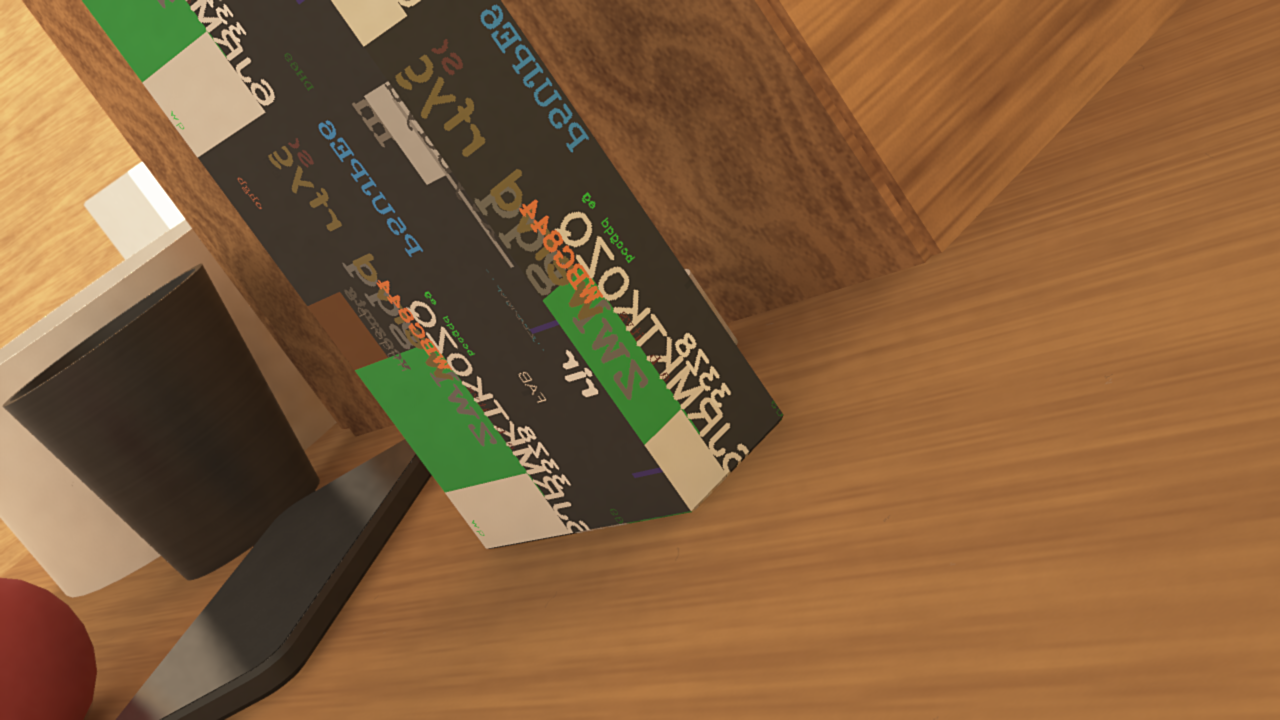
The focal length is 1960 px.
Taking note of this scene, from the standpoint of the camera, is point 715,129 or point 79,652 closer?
point 715,129

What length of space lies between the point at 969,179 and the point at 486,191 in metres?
0.140

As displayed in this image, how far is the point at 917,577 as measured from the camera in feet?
1.051

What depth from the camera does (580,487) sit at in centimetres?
44.0

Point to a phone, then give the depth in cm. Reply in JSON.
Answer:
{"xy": [283, 594], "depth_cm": 54.1}

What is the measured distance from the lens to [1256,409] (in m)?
0.299

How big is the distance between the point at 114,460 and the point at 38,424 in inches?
1.12

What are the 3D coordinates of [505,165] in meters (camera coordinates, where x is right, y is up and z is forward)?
(-0.028, 0.040, 0.405)

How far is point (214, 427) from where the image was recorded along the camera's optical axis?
657mm

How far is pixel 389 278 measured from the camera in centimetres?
43.8

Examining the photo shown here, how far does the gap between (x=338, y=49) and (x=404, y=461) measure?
221mm

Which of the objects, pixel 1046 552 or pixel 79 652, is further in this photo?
pixel 79 652

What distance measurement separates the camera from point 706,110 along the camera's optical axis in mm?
493

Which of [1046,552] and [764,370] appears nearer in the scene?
[1046,552]

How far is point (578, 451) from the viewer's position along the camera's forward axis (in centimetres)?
43.1

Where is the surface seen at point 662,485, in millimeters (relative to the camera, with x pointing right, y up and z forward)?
(5, -27, 418)

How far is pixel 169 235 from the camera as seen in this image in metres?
0.890

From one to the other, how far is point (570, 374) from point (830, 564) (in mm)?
89
